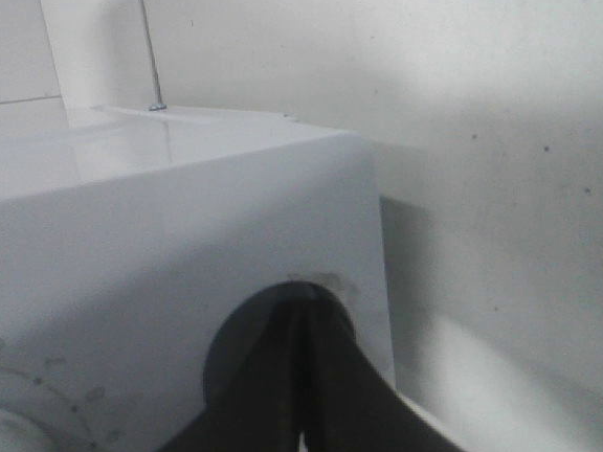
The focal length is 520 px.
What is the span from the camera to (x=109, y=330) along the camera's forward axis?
0.09 metres

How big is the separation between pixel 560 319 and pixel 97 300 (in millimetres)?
84

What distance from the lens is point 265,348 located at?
9.4cm

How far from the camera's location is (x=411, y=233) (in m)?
0.13

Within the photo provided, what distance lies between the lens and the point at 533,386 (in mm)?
112

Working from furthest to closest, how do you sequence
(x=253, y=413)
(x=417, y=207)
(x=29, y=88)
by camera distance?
(x=29, y=88), (x=417, y=207), (x=253, y=413)

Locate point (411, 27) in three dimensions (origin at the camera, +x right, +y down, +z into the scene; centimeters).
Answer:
(2.5, -4.4, 11.7)

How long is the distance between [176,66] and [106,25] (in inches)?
7.05

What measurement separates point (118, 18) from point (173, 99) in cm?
11.8

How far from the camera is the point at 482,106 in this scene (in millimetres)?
105

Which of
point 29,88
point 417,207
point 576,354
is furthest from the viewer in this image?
point 29,88

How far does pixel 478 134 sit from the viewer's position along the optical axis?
10.7 centimetres

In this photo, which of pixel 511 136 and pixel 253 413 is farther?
pixel 511 136

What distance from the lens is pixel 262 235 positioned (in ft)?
0.33

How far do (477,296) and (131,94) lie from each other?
34.0 cm

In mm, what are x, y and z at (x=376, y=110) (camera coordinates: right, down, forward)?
(19, -30, 135)

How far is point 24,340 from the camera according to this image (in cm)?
8.3

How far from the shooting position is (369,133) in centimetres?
14.0

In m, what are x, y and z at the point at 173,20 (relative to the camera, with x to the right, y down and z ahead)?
(-0.065, -0.105, 0.265)

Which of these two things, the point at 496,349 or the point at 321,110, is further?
the point at 321,110

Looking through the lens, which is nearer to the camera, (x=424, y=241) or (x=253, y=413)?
(x=253, y=413)

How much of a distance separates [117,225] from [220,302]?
24mm

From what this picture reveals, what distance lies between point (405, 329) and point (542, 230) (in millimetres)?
58
